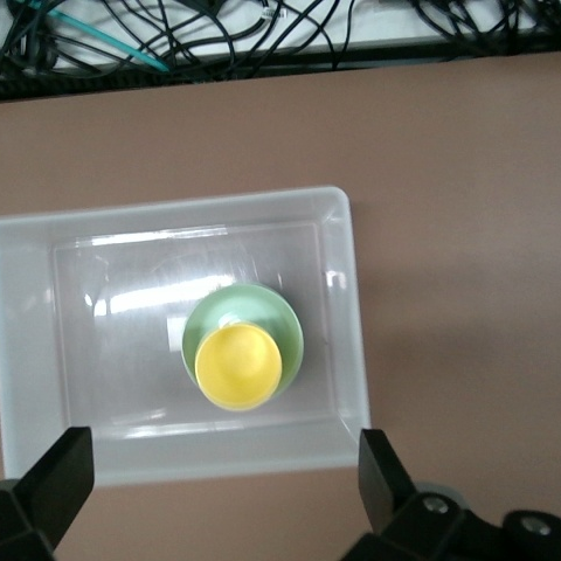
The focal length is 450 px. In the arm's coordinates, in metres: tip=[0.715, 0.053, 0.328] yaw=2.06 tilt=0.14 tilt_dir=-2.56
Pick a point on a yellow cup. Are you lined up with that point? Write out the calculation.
Yellow cup: at (240, 361)
Spot straight below the gripper: (247, 370)
Gap right in the picture ≈ -0.007 m
Gap up in the picture ≈ 0.008 m
Picture right, in the arm's axes = (cos(yaw), sin(yaw)) = (cos(2.06), sin(2.06)) = (-0.470, 0.883)
Picture up, in the arm's axes = (-sin(yaw), cos(yaw)) = (-0.883, -0.470)
Move = gap right * picture right + gap up * picture up = -0.007 * (-0.470, 0.883) + 0.008 * (-0.883, -0.470) = (-0.004, -0.010) m
New position = tip + move = (0.715, 0.053) + (-0.004, -0.010) = (0.711, 0.043) m
Distance to move = sqrt((-0.004)^2 + (-0.010)^2) = 0.011 m
Lined up (within 0.02 m)? 0.011 < 0.02, so yes
